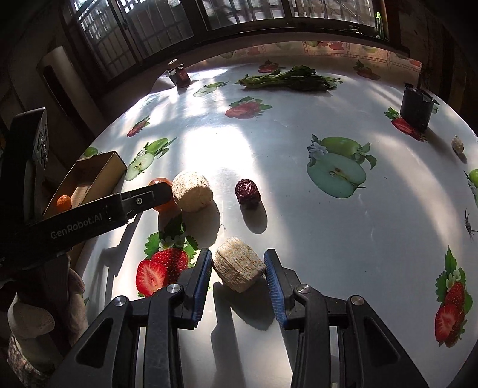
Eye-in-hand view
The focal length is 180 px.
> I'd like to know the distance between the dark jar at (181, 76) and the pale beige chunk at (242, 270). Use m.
0.608 metres.
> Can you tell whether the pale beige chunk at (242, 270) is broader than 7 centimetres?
Nope.
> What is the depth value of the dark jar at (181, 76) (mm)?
462 millimetres.
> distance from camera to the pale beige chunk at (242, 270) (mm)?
100 millimetres.
